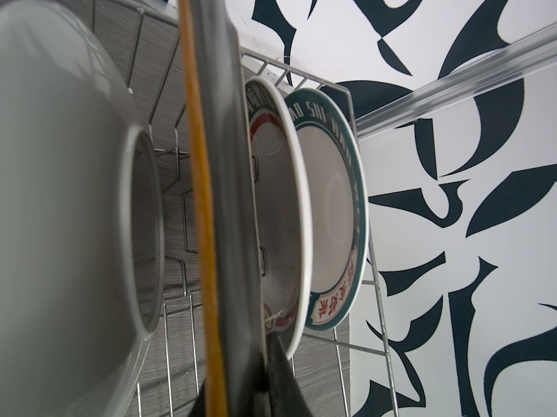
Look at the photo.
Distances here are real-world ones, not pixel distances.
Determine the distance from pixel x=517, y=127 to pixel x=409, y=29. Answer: Approx. 0.200 meters.
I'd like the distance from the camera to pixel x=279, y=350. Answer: Approx. 0.070 meters.
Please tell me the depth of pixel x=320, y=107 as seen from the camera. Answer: Approx. 0.184 meters.
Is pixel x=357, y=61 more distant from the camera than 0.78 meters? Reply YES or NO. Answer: NO.
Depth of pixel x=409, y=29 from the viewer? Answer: Approx. 0.350 meters.
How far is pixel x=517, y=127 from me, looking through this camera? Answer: Approx. 0.377 meters.
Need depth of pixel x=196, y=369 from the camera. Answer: Approx. 0.238 meters.
